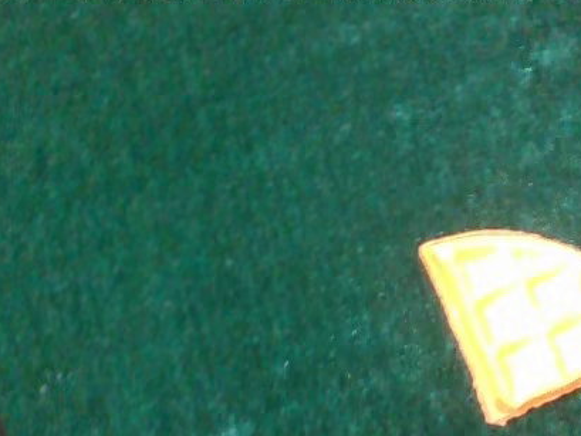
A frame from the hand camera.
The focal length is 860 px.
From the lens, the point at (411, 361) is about 39 cm away.
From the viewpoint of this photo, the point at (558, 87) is 41 cm away.
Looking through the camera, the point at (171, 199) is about 39 cm away.
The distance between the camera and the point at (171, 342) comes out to 38 cm.
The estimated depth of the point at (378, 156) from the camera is 40 cm.
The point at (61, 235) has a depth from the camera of 39 cm.
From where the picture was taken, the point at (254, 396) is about 38 cm away.
